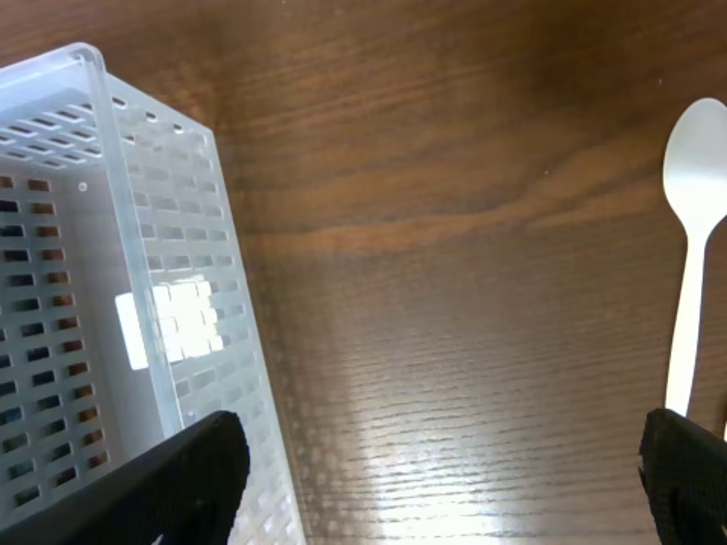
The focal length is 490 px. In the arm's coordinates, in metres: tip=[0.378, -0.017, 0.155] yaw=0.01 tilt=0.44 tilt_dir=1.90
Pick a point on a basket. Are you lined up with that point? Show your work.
Basket: at (78, 288)
Going straight down, the gripper lands at: (483, 333)
Error right in the picture ≈ -0.237 m
Error up in the picture ≈ 0.022 m
Picture right, in the arm's axes = (cos(yaw), sin(yaw)) = (cos(0.01), sin(0.01)) = (1.000, 0.010)
Picture up, in the arm's axes = (-sin(yaw), cos(yaw)) = (-0.010, 1.000)
Move = error right × picture right + error up × picture up = -0.237 × (1.000, 0.010) + 0.022 × (-0.010, 1.000) = (-0.237, 0.020) m
New position = tip + move = (0.378, -0.017) + (-0.237, 0.020) = (0.141, 0.003) m
Distance to move = √((-0.237)² + 0.020²) = 0.238 m
Lined up (within 0.02 m)? 0.238 ≥ 0.02, so no
